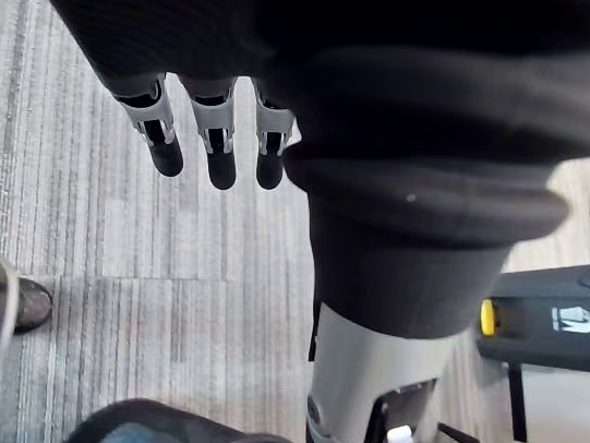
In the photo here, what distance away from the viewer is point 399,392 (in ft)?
0.248

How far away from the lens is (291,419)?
1.989 feet

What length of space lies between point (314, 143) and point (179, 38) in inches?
1.34

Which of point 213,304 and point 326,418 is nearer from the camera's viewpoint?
point 326,418

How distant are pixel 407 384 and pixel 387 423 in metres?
0.014

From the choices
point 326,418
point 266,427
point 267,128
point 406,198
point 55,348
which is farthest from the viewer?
point 266,427

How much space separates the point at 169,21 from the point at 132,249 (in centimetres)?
48.0

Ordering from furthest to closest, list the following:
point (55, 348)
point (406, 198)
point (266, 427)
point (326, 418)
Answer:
point (266, 427) > point (55, 348) > point (326, 418) > point (406, 198)

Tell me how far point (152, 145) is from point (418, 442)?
957 millimetres

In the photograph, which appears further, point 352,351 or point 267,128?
point 267,128

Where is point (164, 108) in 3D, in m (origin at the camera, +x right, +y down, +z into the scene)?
(-0.052, -0.045, 0.132)

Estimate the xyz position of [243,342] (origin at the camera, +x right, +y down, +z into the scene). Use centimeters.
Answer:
(-8.9, 20.7, 56.1)

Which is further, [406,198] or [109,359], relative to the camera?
[109,359]

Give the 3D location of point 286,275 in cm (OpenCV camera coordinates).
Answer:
(-1.8, 10.6, 64.6)

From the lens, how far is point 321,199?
2.48 inches

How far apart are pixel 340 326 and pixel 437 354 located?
2.2cm

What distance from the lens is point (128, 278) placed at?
0.473 m

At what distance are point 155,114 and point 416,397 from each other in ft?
0.424

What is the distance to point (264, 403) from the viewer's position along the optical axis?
571 mm

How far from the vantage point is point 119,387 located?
445 millimetres

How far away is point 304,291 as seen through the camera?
674 millimetres

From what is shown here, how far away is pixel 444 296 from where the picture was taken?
0.212 feet

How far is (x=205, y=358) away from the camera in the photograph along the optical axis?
0.516 meters
